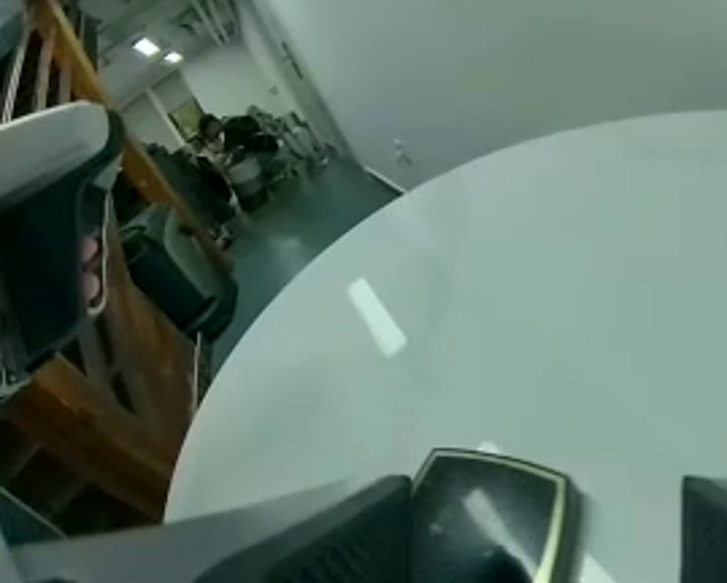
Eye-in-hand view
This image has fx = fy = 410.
estimated depth of the surface at (333, 354): 28.7 centimetres.
camera range to the surface at (552, 160): 32.3 centimetres.
closer one (the surface at (698, 363), the surface at (336, 171)): The surface at (698, 363).
straight-line distance the surface at (333, 354) to the surface at (336, 171): 375.6 centimetres.
